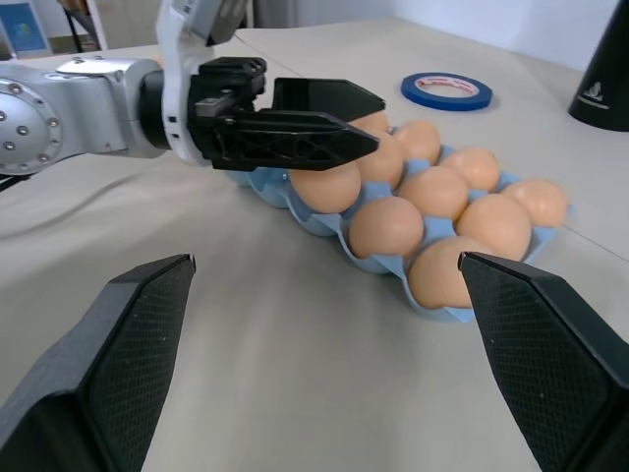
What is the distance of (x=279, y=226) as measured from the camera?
289 millimetres

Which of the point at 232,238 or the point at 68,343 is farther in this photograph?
the point at 232,238

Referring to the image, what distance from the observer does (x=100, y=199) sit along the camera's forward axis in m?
0.314

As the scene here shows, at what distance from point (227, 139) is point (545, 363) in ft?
0.569

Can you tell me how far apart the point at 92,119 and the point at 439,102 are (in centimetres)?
38.6

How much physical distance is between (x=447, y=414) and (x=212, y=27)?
0.721 ft

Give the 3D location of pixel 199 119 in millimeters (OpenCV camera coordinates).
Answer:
(-57, -60, 199)

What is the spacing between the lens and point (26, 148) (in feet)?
0.686

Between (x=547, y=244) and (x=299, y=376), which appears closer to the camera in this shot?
(x=299, y=376)

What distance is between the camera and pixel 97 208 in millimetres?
304

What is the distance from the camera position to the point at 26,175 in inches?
8.79

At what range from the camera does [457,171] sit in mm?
273

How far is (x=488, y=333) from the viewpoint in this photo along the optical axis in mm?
91

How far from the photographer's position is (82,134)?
222mm

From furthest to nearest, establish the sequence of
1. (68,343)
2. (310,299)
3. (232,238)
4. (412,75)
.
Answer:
(412,75)
(232,238)
(310,299)
(68,343)

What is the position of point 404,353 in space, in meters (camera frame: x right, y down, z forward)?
(0.049, 0.061, 0.203)

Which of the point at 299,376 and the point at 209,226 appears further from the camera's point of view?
the point at 209,226

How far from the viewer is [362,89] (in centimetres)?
25.9

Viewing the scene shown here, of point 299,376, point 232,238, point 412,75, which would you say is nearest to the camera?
point 299,376

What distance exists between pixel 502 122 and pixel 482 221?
276 millimetres

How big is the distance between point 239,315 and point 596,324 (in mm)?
184

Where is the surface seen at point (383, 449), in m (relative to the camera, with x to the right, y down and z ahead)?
(0.031, 0.090, 0.164)

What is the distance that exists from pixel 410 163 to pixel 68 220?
0.846 feet
